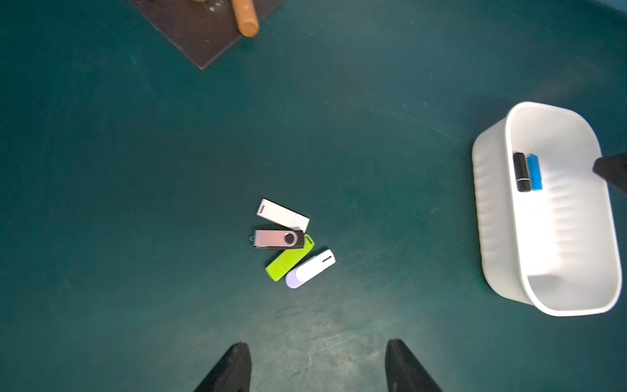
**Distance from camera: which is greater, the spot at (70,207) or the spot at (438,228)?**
the spot at (438,228)

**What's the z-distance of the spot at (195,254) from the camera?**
approx. 253 millimeters

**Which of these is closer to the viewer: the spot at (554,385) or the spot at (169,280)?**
the spot at (169,280)

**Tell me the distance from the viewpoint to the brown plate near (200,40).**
approx. 280 millimeters

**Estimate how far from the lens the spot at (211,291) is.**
approx. 251 millimeters

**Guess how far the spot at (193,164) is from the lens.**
approx. 264 millimeters

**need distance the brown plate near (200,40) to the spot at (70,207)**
approx. 205 millimeters

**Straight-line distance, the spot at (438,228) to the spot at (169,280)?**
approx. 314 millimeters

